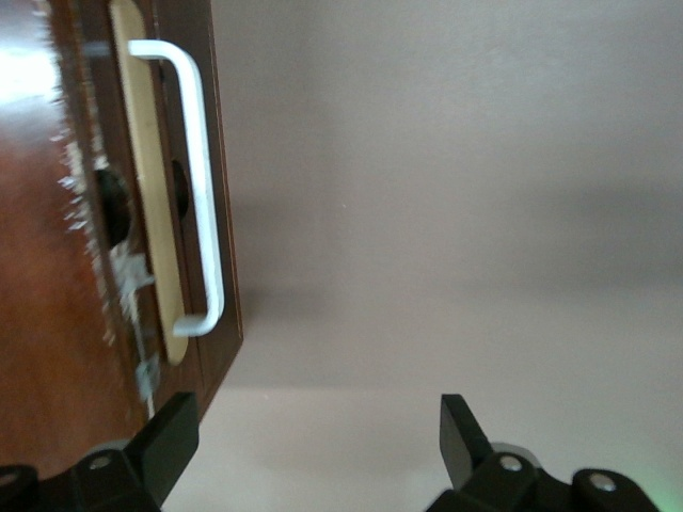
**Question:** What's the depth to the handle at (x=204, y=181)?
**Answer:** 9.1 inches

**Question:** How far does the surface at (x=472, y=166) sit from the handle at (x=204, y=181)?
**Answer:** 9.6 inches

**Question:** Pick the farther one: the surface at (x=54, y=310) or the surface at (x=312, y=105).
**Answer:** The surface at (x=312, y=105)

**Question:** camera to the surface at (x=575, y=323) distance pls
**Answer:** 16.3 inches

**Question:** In this picture, how far from the camera is the surface at (x=651, y=277)?
**Answer:** 15.7 inches

